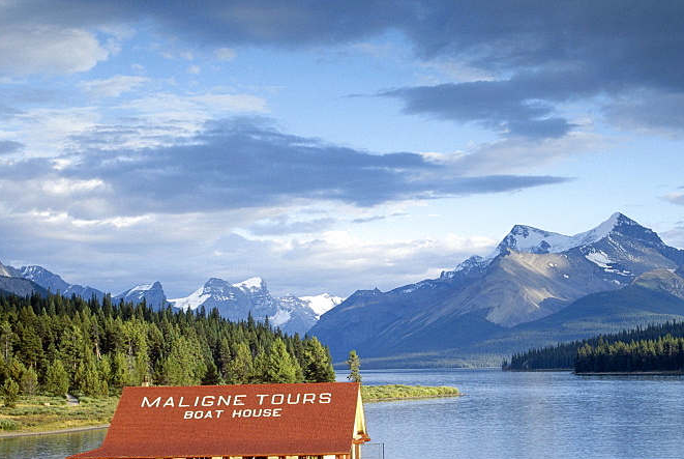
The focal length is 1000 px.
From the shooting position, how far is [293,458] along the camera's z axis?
2352 inches

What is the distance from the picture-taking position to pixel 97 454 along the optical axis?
58.7m

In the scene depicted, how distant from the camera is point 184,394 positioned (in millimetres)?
64406

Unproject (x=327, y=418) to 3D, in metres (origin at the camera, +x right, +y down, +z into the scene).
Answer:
(-0.88, 11.53, 61.16)

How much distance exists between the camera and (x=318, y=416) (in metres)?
61.4

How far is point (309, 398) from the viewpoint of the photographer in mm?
62879

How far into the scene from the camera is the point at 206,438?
60.1 m

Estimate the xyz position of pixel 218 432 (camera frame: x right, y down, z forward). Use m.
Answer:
(-7.40, 12.24, 60.64)

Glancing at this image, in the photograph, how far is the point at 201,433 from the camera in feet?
199

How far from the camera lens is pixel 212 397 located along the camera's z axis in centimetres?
6398

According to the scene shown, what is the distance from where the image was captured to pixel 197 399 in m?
63.8
